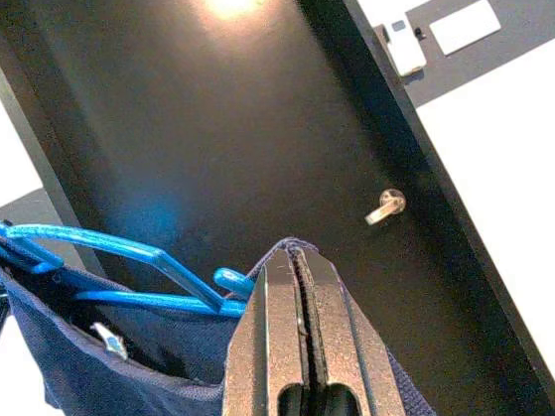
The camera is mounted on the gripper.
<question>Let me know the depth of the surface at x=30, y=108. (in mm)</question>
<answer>Roughly 831mm.</answer>
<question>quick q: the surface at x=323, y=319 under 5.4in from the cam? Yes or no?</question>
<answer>yes</answer>
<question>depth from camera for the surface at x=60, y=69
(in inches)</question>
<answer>That's 35.8in.</answer>
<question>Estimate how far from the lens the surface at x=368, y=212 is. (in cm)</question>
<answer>Somewhere near 91.1cm.</answer>
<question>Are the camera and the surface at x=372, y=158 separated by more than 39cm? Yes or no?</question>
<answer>yes</answer>
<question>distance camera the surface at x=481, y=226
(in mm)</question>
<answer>914mm.</answer>
